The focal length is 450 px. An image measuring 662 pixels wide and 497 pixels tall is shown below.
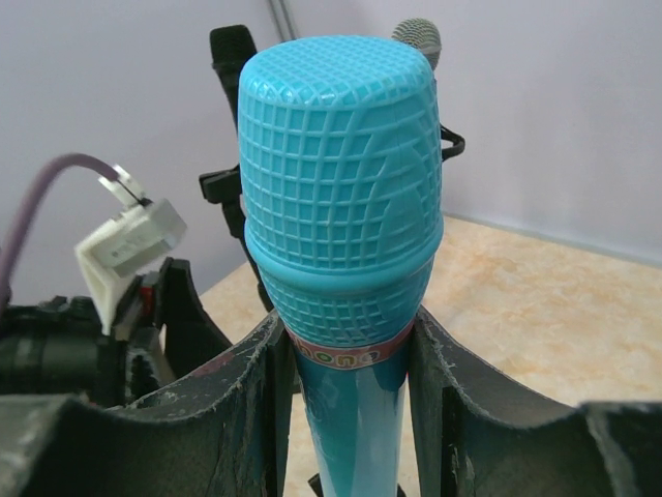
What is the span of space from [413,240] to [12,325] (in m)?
0.274

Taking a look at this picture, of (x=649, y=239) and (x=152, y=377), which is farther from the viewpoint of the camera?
(x=649, y=239)

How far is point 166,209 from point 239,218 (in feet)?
0.813

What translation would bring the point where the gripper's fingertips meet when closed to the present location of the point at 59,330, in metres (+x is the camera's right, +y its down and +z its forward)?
(-0.167, 0.027, 0.125)

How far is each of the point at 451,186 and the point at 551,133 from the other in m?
0.233

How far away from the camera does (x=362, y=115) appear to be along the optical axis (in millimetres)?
71

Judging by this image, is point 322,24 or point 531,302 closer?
point 531,302

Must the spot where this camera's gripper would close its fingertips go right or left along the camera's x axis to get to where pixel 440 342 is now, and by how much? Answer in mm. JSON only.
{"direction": "right", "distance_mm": 18}

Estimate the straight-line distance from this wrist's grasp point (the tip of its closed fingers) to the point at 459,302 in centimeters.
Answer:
53.8

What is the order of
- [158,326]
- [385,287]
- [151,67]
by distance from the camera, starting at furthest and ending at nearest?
[151,67]
[158,326]
[385,287]

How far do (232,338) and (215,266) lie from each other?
9.41 inches

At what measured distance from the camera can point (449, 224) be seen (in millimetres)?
819

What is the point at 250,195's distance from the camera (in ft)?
0.288

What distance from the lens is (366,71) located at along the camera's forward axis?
0.243 ft

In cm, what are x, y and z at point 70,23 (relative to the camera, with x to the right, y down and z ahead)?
(-37.3, -32.4, 67.0)

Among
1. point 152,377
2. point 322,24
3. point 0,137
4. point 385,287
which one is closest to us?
point 385,287

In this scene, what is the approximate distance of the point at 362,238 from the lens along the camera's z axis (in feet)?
0.271

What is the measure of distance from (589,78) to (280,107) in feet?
2.060

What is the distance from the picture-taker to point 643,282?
579 mm

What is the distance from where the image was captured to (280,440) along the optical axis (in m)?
0.106

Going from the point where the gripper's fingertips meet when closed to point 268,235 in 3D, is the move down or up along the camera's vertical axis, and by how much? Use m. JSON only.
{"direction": "up", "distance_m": 0.024}

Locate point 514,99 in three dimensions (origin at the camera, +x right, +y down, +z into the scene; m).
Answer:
(0.275, -0.222, 0.650)

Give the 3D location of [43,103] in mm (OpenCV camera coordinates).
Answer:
(-413, -210, 675)

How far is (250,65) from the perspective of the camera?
0.264 ft

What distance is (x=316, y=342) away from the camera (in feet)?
0.345

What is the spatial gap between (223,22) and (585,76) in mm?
612
